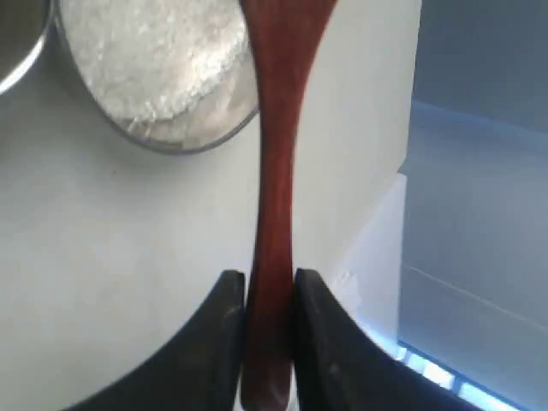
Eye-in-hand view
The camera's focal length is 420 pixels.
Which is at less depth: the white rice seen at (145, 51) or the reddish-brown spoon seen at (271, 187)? Pretty sure it's the reddish-brown spoon.
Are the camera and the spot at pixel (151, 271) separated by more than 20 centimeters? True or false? true
